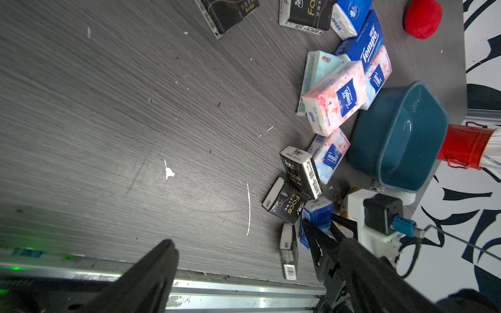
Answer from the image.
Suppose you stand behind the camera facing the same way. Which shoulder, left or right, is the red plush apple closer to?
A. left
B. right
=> B
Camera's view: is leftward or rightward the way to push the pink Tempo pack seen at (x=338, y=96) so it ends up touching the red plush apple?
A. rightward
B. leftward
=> A
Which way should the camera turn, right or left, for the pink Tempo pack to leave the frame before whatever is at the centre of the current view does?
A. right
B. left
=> B
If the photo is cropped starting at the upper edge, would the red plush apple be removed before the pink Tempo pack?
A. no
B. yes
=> B
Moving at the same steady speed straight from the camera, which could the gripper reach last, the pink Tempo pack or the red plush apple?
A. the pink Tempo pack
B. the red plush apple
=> B
